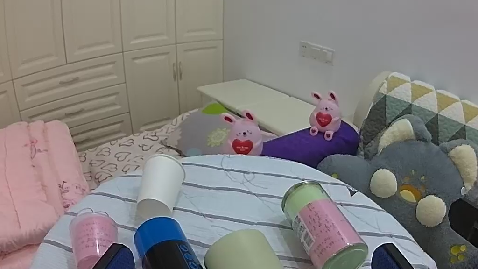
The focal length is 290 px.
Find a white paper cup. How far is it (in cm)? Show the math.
Position in the image: (162, 179)
Edge pixels: (140, 186), (178, 193)
Size in the image = sqrt((178 - 140)^2 + (193 - 186)^2) = 39 px
Actual size ≈ 5.8 cm
Depth = focal length * actual size / size in the image = 290 * 5.8 / 39 = 43.1 cm
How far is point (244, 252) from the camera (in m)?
0.28
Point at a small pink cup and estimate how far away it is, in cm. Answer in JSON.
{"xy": [92, 230], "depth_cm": 31.1}
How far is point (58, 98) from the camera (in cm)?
155.0
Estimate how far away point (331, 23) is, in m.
1.30
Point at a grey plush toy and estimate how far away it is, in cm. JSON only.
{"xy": [414, 177], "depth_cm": 77.3}
